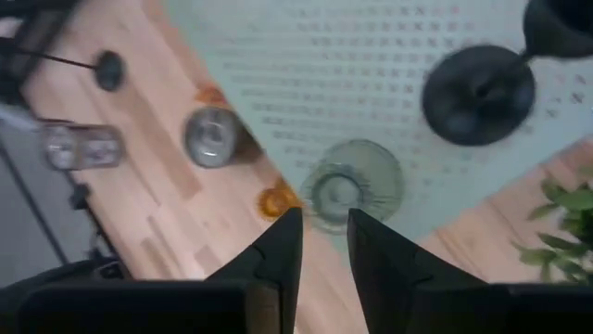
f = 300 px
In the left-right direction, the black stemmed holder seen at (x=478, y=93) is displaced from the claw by 10.6 cm right.
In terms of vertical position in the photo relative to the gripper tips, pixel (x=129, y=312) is further down.
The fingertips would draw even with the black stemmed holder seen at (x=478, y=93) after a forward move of 10.1 cm.
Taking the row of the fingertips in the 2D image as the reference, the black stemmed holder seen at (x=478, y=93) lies above it.
